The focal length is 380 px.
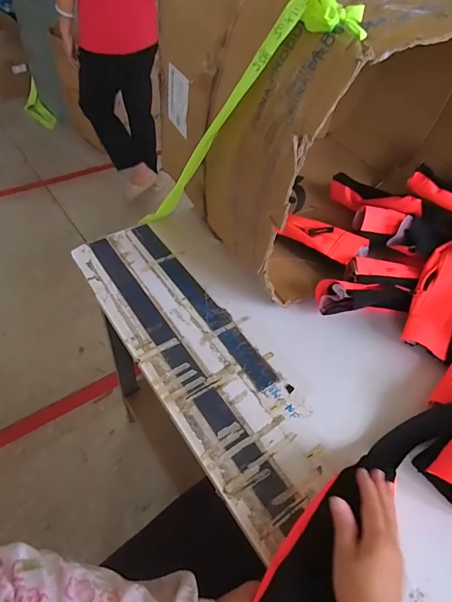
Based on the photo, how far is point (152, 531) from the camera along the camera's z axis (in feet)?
1.760

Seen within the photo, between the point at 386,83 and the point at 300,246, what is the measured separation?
521mm

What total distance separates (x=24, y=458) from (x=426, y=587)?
115.0cm

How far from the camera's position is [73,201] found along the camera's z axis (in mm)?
1992

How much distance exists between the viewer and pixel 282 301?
2.202ft

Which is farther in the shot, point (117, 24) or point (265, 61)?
point (117, 24)

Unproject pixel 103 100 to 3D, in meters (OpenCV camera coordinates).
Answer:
(-0.571, -0.938, 1.779)

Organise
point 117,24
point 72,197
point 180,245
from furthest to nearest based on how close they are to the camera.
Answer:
1. point 72,197
2. point 117,24
3. point 180,245

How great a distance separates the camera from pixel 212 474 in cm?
50.1

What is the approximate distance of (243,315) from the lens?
2.220ft

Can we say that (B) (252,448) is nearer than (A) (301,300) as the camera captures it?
Yes

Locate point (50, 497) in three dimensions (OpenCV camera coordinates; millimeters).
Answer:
(-514, 576, 1132)

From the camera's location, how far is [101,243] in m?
0.769

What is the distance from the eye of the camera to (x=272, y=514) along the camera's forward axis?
1.560ft

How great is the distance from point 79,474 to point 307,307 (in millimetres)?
928

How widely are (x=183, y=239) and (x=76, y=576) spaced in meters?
0.587

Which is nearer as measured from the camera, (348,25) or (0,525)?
(348,25)

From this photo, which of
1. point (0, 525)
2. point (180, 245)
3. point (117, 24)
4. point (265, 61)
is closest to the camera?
point (265, 61)

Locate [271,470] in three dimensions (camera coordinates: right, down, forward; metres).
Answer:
(0.060, 0.224, 0.511)

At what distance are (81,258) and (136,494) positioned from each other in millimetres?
766

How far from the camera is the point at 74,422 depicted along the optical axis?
1.272 metres

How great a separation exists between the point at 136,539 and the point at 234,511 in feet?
0.523

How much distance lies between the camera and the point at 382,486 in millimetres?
445
